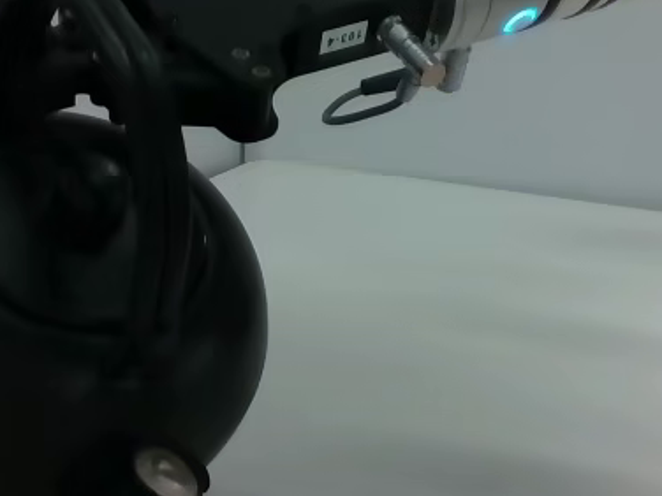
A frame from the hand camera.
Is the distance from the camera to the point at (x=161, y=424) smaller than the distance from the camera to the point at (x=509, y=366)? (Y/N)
Y.
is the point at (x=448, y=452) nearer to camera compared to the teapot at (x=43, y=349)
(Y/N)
N.
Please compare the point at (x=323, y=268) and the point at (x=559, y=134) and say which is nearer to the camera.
point at (x=323, y=268)
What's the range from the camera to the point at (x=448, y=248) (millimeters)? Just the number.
708
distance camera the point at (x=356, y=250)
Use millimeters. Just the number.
696
